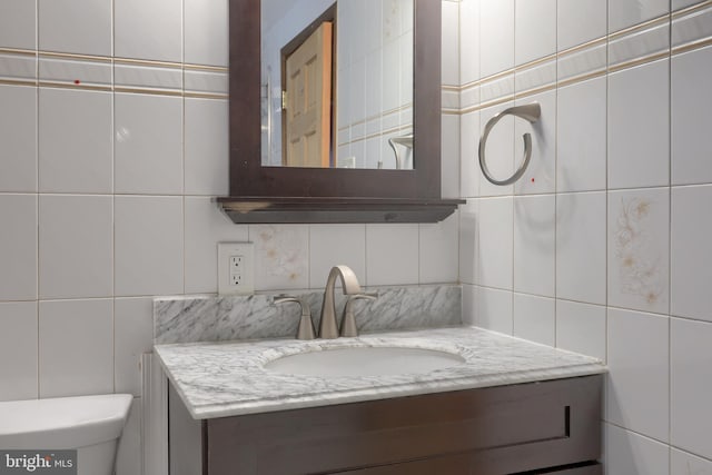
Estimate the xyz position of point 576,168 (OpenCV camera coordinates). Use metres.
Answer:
(0.49, -0.15, 1.41)

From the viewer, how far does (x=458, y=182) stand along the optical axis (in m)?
1.85

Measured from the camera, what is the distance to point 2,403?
143 cm

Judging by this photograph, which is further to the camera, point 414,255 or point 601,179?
point 414,255

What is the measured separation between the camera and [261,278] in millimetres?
1663

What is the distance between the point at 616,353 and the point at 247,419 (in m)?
0.76

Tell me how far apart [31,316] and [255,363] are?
543mm

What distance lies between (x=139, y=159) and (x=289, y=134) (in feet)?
1.21

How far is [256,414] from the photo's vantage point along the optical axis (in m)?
1.06

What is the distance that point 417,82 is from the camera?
1758 mm

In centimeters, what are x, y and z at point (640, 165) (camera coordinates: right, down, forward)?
(55, -14, 124)

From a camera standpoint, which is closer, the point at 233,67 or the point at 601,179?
the point at 601,179

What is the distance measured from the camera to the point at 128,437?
1.55m

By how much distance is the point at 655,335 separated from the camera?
1.21 m

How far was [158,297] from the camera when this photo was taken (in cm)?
156

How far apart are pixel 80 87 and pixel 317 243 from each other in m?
0.69

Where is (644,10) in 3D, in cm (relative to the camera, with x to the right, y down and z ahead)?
(56, -44, 123)

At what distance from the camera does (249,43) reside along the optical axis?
62.6 inches

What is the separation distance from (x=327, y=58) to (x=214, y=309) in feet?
2.29

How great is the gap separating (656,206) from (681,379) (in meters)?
0.32
